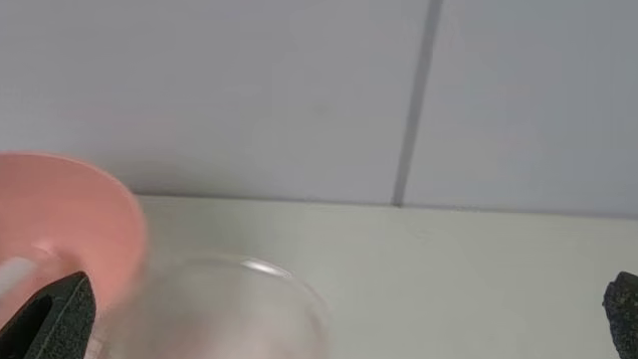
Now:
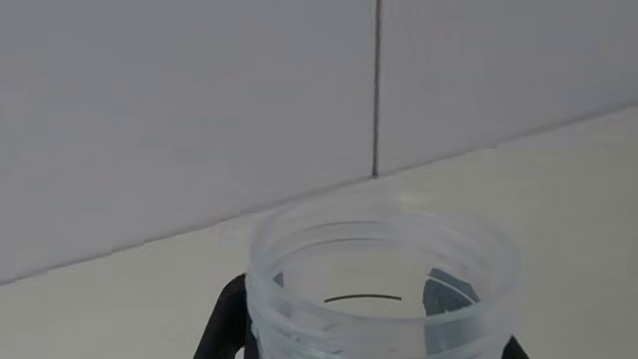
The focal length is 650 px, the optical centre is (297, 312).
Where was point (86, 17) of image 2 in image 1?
out of view
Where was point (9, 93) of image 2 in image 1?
out of view
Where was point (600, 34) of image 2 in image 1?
out of view
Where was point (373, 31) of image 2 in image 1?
out of view
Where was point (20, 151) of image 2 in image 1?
out of view
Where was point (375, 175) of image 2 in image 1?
out of view
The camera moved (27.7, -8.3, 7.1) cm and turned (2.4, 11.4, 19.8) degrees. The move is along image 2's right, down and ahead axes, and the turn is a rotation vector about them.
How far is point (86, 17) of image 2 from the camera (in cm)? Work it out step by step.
Same point in image 1: out of view, so can't triangulate
Depth by eye ≈ 32.5 cm
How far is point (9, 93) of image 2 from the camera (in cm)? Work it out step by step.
Same point in image 1: out of view, so can't triangulate
Depth by eye ≈ 33.5 cm
